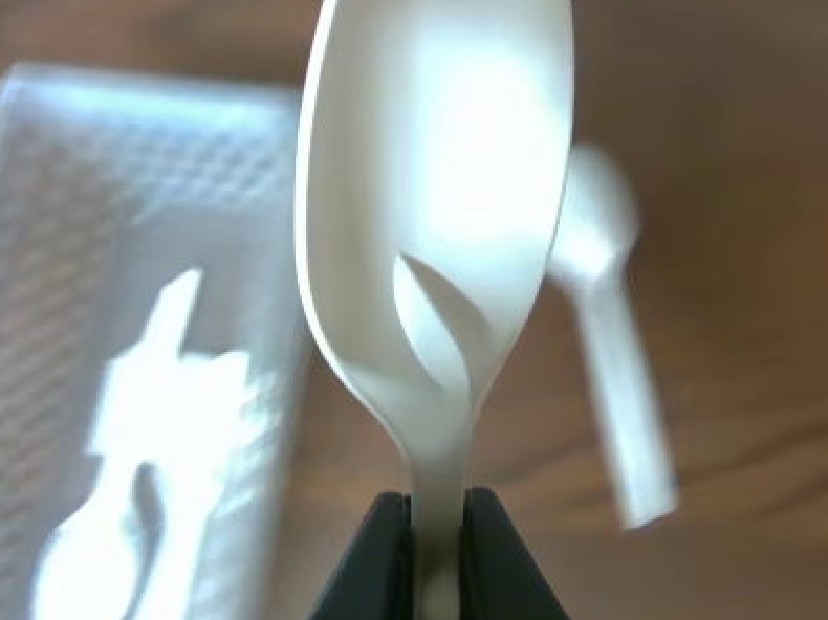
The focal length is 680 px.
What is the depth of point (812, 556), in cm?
27.1
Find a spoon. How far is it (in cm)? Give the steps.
Pixel: (598, 223)
Edges: (580, 145), (631, 527)
Size in pixels = √((631 − 580)² + (527 − 145)²) = 385 px
Real size ≈ 17.0 cm
Distance = focal length × real size ÷ size in pixels = 680 × 17.0 ÷ 385 = 30.0 cm
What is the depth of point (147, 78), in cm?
34.9
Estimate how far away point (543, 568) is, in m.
0.281
